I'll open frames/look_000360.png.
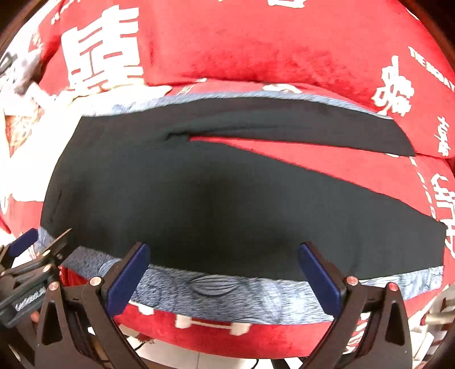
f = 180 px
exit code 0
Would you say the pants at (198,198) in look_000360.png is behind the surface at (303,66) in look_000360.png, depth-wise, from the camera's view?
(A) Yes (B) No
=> (B)
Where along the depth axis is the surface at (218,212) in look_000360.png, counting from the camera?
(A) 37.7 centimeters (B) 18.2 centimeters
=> (B)
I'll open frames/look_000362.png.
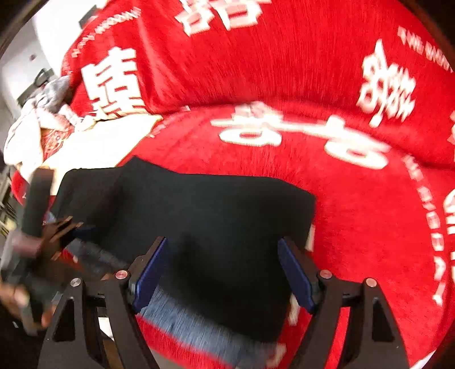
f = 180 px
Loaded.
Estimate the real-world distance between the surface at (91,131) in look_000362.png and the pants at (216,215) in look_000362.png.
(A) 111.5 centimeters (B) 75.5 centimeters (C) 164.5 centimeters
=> (B)
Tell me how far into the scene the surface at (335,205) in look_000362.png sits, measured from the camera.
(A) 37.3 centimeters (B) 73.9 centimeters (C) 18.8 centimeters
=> (C)
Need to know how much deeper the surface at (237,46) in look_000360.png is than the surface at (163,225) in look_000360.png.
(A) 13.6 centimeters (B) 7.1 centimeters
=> (B)
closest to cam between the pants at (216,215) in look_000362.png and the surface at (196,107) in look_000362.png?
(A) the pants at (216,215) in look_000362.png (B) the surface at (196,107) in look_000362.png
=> (A)
